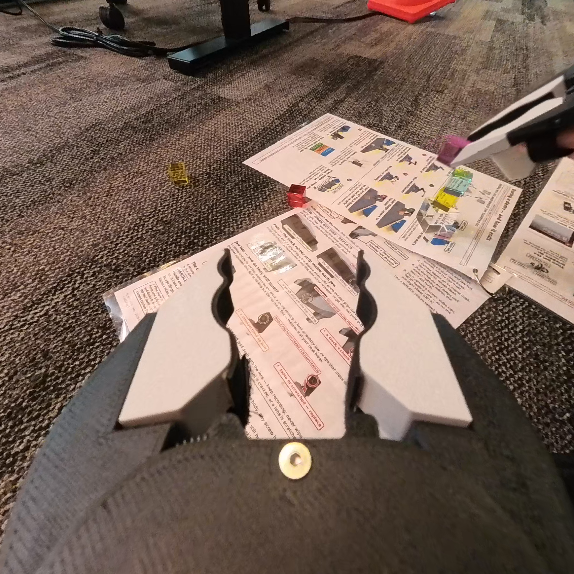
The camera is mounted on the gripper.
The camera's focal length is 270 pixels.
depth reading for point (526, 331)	12.1 in
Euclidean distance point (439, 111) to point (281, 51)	22.4 in
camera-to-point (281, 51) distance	33.7 in
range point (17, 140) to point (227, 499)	30.0 in
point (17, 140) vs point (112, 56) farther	point (112, 56)
